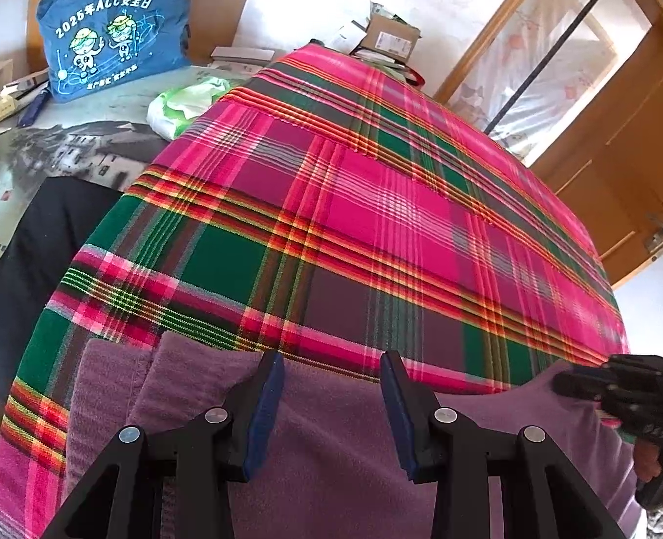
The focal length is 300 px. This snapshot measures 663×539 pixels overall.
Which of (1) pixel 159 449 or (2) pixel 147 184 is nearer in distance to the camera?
(1) pixel 159 449

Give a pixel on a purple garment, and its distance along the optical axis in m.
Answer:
(336, 491), 0.095 m

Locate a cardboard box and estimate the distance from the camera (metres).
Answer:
[390, 37], 0.862 metres

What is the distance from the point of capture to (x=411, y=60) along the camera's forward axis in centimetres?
102.5

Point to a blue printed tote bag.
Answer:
(112, 27)

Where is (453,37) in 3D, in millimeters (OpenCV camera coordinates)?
(496, -965, 893)

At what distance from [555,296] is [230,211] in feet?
1.087

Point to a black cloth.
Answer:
[29, 257]

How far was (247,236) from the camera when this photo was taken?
6.10 inches

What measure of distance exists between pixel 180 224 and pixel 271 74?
0.228 m

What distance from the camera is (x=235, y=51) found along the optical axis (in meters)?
0.920

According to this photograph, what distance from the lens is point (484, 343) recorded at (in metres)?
0.184

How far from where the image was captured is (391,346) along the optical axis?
0.506ft

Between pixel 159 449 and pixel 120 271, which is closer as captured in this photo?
pixel 159 449

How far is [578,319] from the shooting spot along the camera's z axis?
0.275 meters

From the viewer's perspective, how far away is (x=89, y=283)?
0.351 ft

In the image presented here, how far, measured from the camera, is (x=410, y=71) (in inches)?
38.84

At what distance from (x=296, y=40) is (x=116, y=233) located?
4.321ft

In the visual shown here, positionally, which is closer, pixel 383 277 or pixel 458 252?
pixel 383 277

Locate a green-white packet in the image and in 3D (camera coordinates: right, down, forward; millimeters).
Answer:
[185, 105], at (-186, -210, 310)

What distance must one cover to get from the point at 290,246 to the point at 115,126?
1.216 ft

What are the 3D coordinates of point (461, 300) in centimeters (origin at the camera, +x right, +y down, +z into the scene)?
(9.1, 2.1, 19.6)

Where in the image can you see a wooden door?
(639,149)
